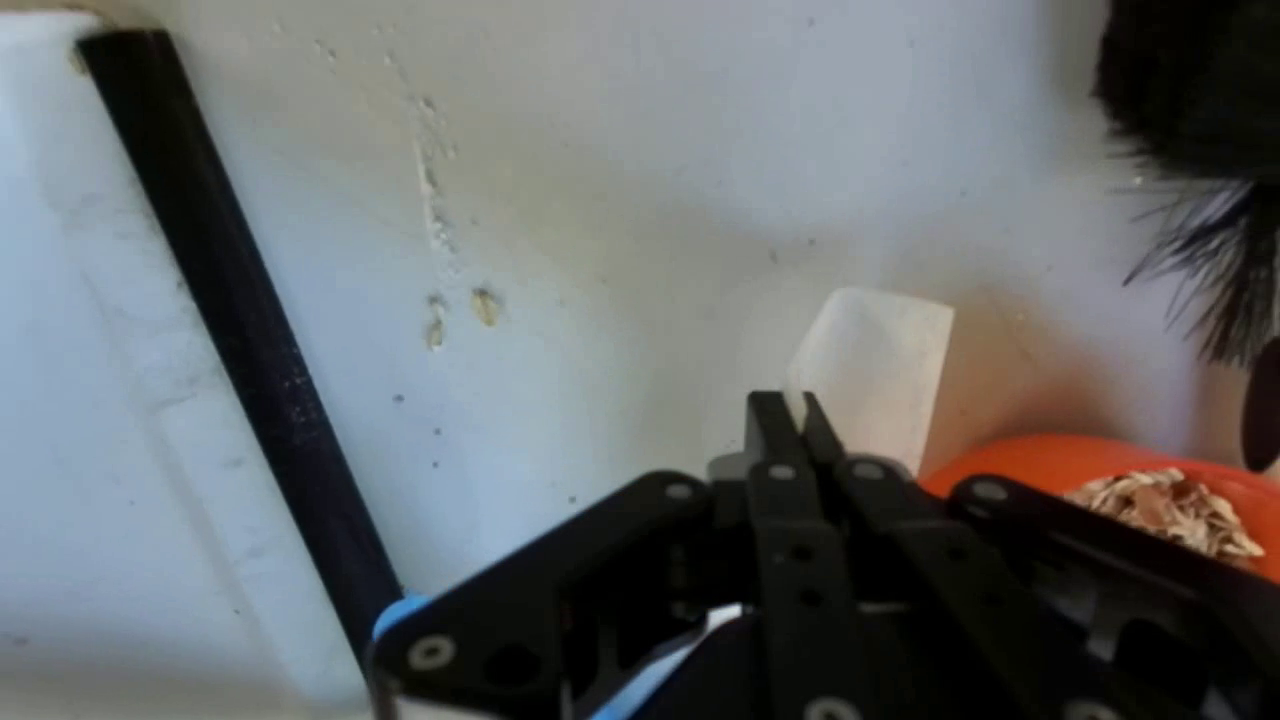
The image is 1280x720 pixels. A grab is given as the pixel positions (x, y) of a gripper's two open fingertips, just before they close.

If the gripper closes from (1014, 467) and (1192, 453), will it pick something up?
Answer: No

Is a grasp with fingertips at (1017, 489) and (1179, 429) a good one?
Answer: No

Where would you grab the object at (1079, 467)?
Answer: [[1090, 508], [1124, 411]]

